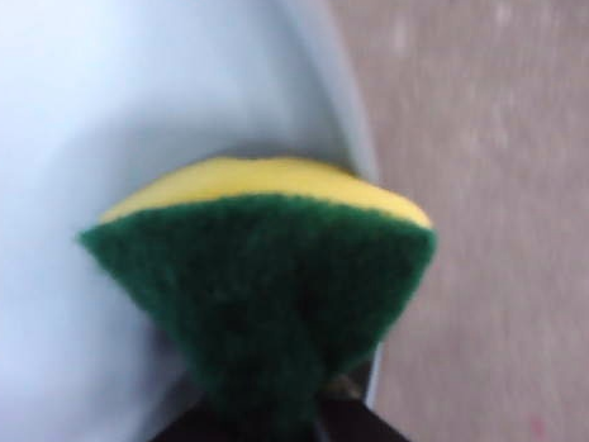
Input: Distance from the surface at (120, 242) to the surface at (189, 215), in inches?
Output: Around 0.5 inches, point to point.
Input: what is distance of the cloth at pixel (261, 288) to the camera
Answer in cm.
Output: The cloth at pixel (261, 288) sits about 8.9 centimeters away.
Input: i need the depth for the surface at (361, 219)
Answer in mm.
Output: That's 93 millimeters.
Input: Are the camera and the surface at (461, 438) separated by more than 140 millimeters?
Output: Yes.
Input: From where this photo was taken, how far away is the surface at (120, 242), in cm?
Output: Roughly 9.5 centimeters from the viewpoint.
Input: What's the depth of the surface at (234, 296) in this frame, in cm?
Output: About 8.9 centimeters.
